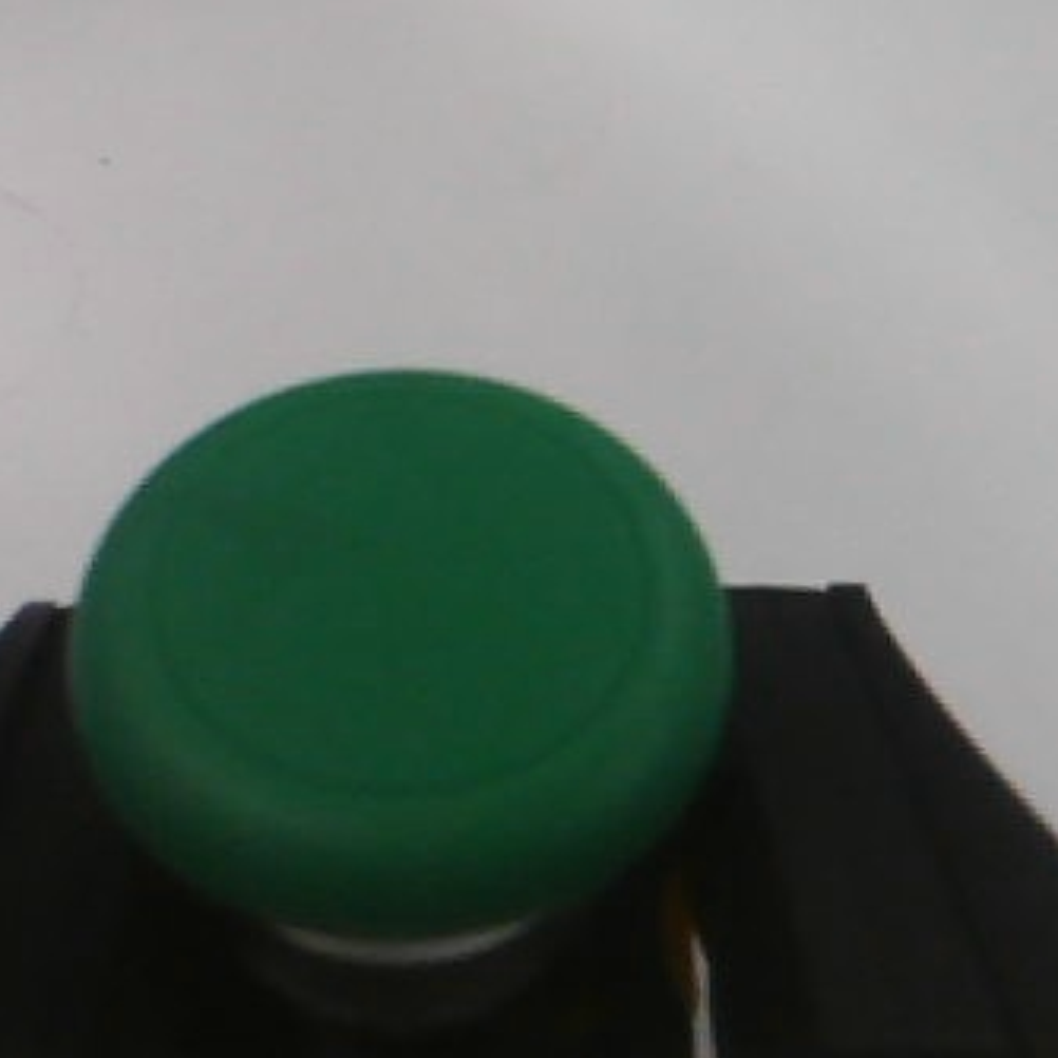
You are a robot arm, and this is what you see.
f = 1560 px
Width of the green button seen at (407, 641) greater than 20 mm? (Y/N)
Y
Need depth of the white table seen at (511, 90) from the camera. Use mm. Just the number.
258
